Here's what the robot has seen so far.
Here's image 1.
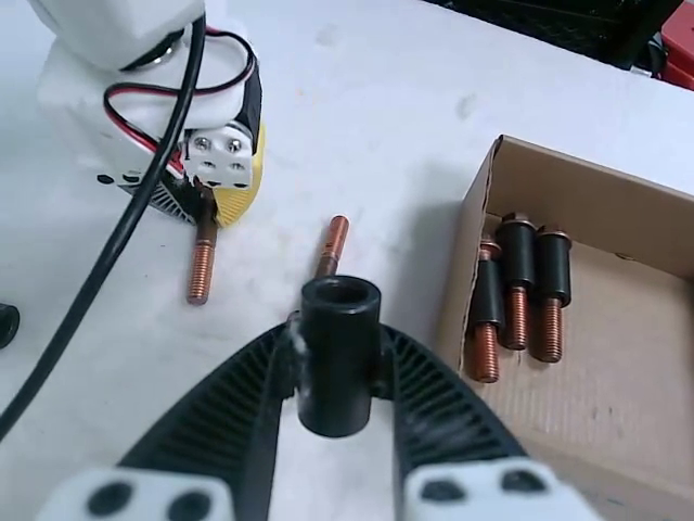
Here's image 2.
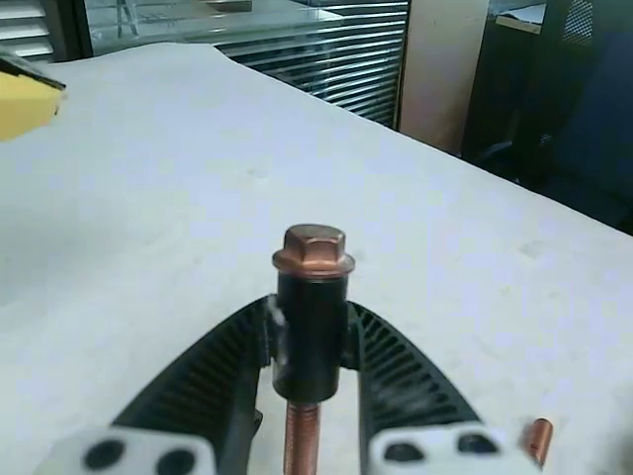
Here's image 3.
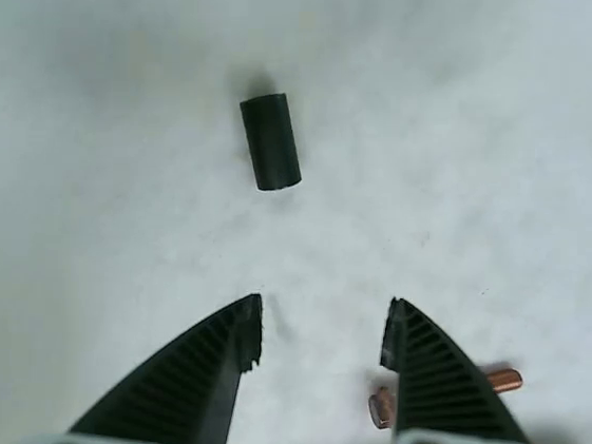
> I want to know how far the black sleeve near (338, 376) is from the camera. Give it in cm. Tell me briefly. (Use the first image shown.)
The depth of the black sleeve near (338, 376) is 12.1cm.
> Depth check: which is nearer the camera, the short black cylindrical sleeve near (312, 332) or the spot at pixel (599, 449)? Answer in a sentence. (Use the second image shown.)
Of the short black cylindrical sleeve near (312, 332) and the spot at pixel (599, 449), the lower depth value goes to the short black cylindrical sleeve near (312, 332).
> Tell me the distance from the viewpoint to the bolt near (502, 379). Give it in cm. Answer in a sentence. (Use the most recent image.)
The distance from the camera to the bolt near (502, 379) is 22.3cm.
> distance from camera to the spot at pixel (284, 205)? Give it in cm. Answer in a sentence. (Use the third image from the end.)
The camera is separated from the spot at pixel (284, 205) by 26.0cm.
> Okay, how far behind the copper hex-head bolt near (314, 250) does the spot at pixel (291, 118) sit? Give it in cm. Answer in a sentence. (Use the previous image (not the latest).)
The front-to-back separation from the copper hex-head bolt near (314, 250) back to the spot at pixel (291, 118) is 41.2cm.
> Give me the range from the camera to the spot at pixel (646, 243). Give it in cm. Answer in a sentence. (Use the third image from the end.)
The camera is separated from the spot at pixel (646, 243) by 26.3cm.
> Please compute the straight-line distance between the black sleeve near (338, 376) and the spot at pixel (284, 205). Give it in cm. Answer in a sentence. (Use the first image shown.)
The Euclidean distance from the black sleeve near (338, 376) to the spot at pixel (284, 205) measures 15.4cm.
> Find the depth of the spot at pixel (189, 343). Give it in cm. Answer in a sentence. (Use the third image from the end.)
In camera coordinates, the spot at pixel (189, 343) has a depth of 20.9cm.
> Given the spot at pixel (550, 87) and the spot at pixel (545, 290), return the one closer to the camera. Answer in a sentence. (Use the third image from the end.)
Of the spot at pixel (550, 87) and the spot at pixel (545, 290), the shallower in depth is the spot at pixel (545, 290).
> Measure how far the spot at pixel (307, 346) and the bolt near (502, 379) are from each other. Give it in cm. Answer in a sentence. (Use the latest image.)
Measured in 3D, the distance from the spot at pixel (307, 346) to the bolt near (502, 379) is 9.3cm.
